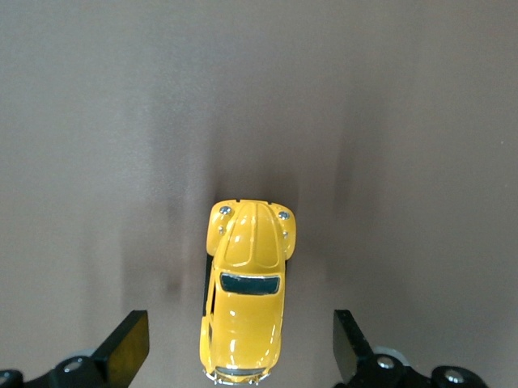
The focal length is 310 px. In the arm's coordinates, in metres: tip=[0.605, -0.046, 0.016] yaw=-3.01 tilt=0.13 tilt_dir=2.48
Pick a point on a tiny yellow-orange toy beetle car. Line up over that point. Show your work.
Tiny yellow-orange toy beetle car: pixel (246, 294)
Spot straight below the gripper: (241, 315)
Offset right in the picture ≈ 0.002 m
Offset up in the picture ≈ 0.018 m
Picture right, in the arm's axes = (cos(yaw), sin(yaw)) = (cos(-3.01), sin(-3.01)) = (-0.991, -0.131)
Picture up, in the arm's axes = (-sin(yaw), cos(yaw)) = (0.131, -0.991)
Move = offset right × picture right + offset up × picture up = 0.002 × (-0.991, -0.131) + 0.018 × (0.131, -0.991) = (0.000, -0.018) m
New position = tip + move = (0.605, -0.046) + (0.000, -0.018) = (0.605, -0.064) m
Distance to move = √(0.000² + (-0.018)²) = 0.018 m
Lined up to begin with (within 0.02 m)? 0.018 < 0.02, so yes
